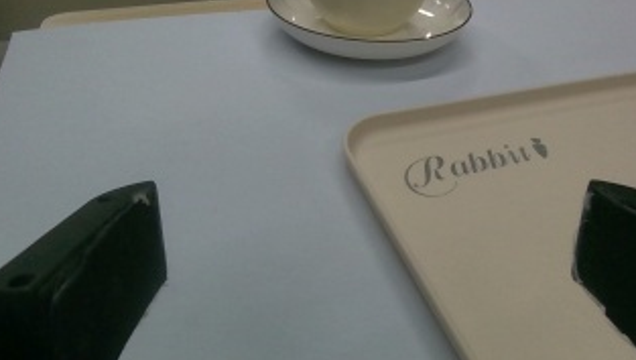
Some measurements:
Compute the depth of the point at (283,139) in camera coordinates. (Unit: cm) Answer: approx. 29 centimetres
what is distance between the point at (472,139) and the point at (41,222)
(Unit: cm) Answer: approx. 25 centimetres
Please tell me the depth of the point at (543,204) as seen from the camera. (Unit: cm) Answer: approx. 24 centimetres
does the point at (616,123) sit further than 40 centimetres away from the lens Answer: no
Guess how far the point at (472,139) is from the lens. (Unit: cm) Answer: approx. 28 centimetres
